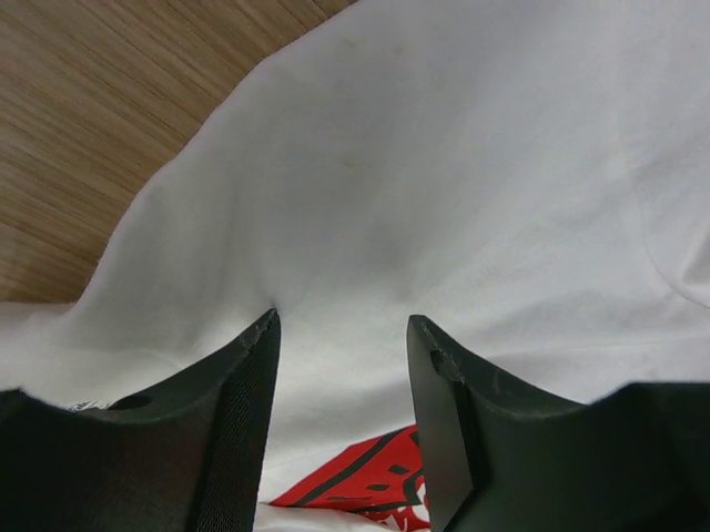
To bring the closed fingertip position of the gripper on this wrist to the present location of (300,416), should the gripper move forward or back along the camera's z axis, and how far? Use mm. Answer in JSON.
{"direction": "forward", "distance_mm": 37}

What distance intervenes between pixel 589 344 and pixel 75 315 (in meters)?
0.205

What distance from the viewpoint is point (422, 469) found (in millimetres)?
234

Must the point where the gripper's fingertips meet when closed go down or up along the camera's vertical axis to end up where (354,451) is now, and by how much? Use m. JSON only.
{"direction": "down", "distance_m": 0.072}

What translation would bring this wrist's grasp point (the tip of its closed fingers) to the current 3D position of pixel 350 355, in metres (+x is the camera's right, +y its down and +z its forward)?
(0.001, 0.016, 0.022)

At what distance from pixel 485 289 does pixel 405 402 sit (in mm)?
65

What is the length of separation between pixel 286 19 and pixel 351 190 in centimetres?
4.7

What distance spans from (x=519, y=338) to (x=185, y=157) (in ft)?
0.486

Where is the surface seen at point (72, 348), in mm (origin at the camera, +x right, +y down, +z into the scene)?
(-86, 24, 131)

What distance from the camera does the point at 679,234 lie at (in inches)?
6.72

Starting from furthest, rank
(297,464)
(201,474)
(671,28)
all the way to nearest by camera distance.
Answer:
1. (297,464)
2. (671,28)
3. (201,474)

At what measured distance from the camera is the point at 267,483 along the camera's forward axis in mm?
219

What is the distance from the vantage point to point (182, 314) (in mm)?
136

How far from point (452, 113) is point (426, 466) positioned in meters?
0.094

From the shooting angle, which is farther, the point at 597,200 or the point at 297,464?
the point at 297,464

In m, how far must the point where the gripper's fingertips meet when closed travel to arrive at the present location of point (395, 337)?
0.029

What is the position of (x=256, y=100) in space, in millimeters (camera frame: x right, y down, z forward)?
(-24, -41, 106)

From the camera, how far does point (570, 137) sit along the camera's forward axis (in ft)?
0.432

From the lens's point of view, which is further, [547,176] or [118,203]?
[547,176]

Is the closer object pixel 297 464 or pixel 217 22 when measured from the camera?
pixel 217 22

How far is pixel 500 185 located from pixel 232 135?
0.269 ft

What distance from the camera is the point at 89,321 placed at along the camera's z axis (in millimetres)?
127

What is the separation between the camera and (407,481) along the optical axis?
241 millimetres

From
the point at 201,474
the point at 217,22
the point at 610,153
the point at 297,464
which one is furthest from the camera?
the point at 297,464

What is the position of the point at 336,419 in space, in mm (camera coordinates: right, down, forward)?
(-8, 66, 191)

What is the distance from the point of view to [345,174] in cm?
12.3

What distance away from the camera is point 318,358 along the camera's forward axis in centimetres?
16.9
